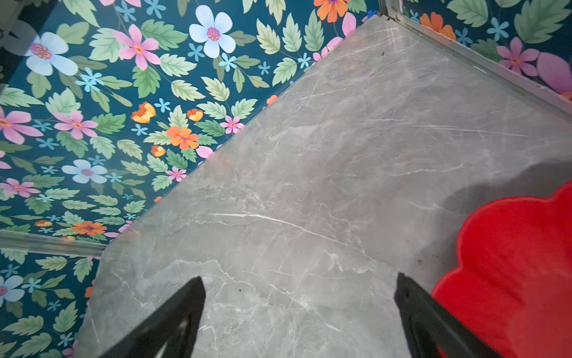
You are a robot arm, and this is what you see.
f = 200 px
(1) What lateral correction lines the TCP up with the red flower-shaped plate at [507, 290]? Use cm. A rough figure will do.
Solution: 19 cm to the right
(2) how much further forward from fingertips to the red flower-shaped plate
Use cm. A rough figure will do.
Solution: 5 cm
